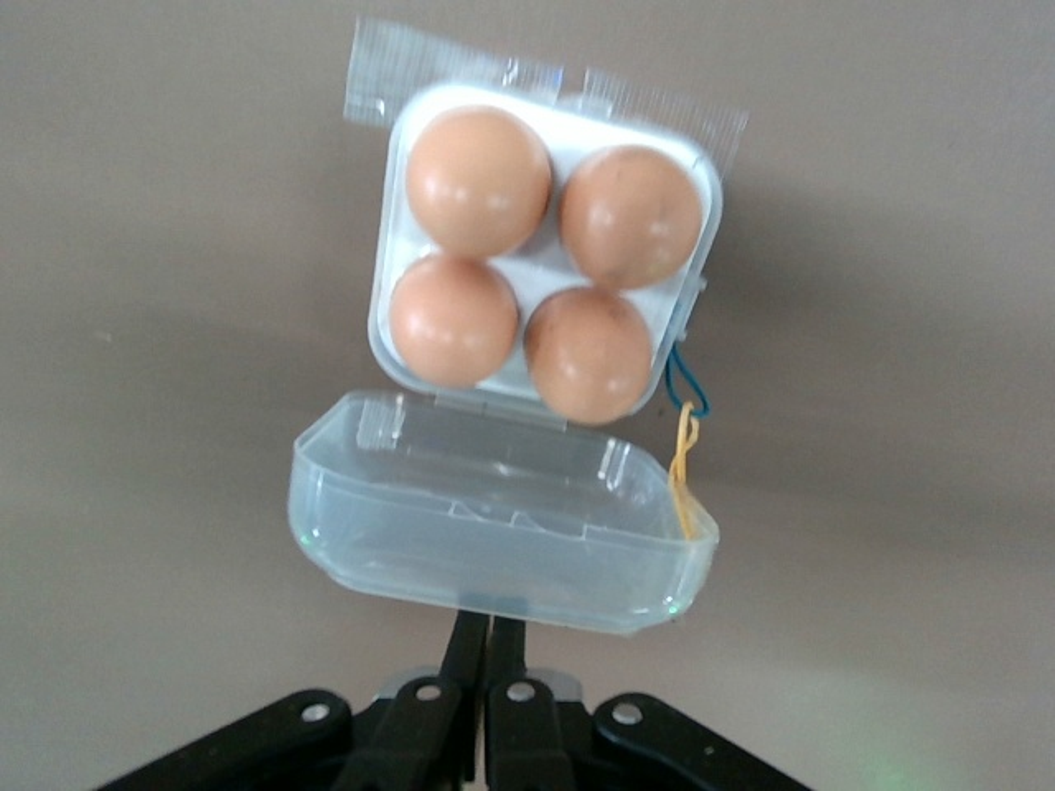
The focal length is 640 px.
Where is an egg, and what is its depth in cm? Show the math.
Position in the image: (480, 180)
Edges: (454, 254), (501, 111)
Size in pixels = sqrt((501 - 454)^2 + (254 - 111)^2) = 151 px
Physical size ≈ 4.2 cm
Distance from the camera = focal length * physical size / size in pixels = 640 * 4.2 / 151 = 17.8 cm
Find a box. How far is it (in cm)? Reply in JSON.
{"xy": [544, 274], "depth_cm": 20.9}
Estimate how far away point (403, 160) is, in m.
0.193
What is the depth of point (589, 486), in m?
0.258
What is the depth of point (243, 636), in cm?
34.5
